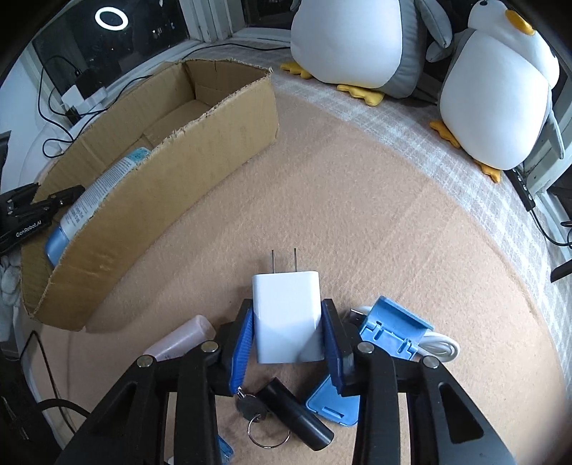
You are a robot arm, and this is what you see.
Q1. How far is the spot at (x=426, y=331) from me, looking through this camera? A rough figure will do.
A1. 10 centimetres

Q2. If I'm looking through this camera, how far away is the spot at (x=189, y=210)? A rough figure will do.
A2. 16 centimetres

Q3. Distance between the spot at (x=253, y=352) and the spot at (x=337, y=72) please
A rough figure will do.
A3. 28 centimetres

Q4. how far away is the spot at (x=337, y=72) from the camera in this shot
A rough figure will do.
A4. 18 centimetres

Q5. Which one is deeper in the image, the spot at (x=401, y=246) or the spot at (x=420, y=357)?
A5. The spot at (x=401, y=246)

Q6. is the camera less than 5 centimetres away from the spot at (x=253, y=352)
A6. No

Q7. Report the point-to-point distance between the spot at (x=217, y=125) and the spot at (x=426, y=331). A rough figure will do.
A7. 17 centimetres

